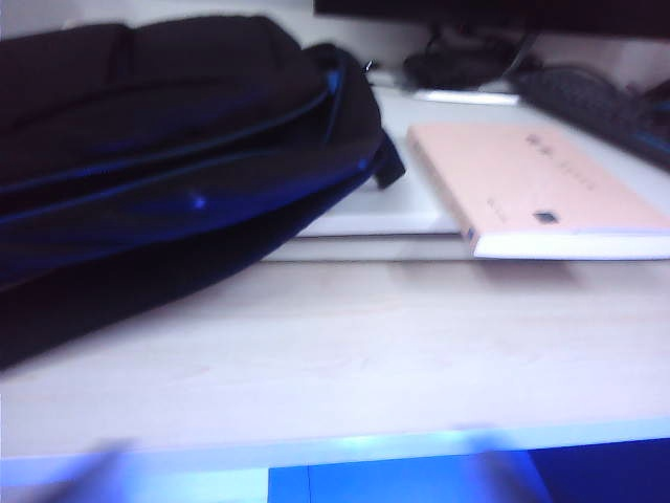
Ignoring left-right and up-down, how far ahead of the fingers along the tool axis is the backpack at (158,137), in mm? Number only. 175
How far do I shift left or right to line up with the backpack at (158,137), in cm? left 8.6
